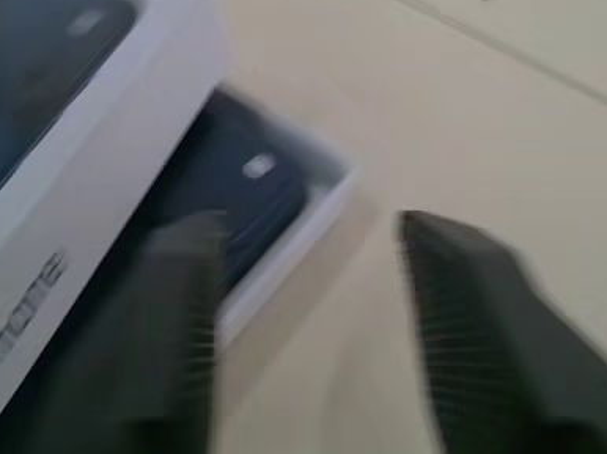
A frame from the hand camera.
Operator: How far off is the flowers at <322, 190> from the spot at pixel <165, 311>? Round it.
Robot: I'd need a view that shows the flowers, and this one doesn't.
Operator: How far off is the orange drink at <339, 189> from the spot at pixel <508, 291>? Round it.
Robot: The camera can't see the orange drink from here.
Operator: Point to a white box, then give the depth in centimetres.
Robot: <304, 225>, 14 centimetres
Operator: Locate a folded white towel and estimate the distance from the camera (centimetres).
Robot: I can't see the folded white towel here.
